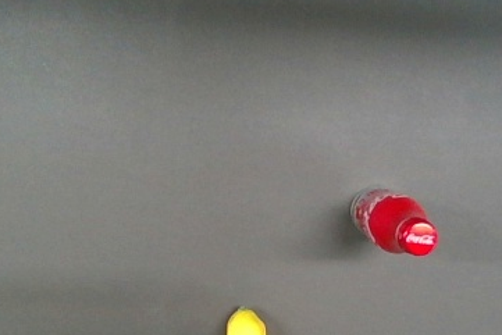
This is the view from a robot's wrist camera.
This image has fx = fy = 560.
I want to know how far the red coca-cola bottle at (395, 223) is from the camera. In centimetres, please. 47.4 cm
